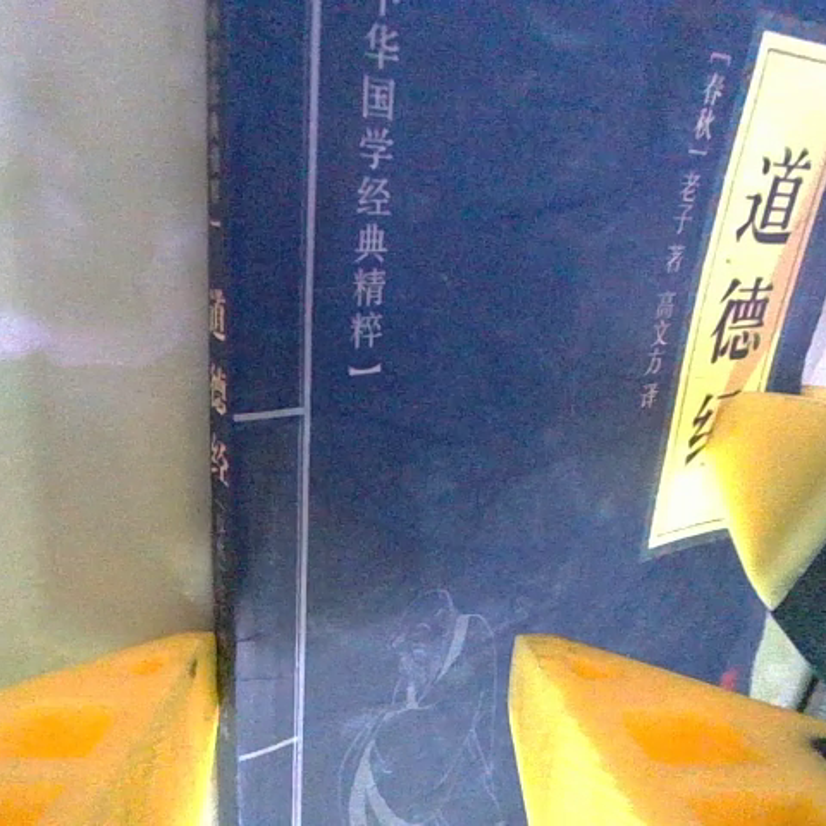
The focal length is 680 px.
Test item: indicate whether the blue book located at (517, 233) is located left or right of the gripper. Reply in plain English.
Answer:
Looks like right.
Forward distance along the gripper's pointing direction, fingertips to the blue book located at (517, 233)? Reply in plain English.
Answer:
Looks like 0.024 m.
How much higher or lower than the tool line is the blue book located at (517, 233), as seen by the wrist camera? Reply in plain English.
Answer:
Move 0.049 m up.
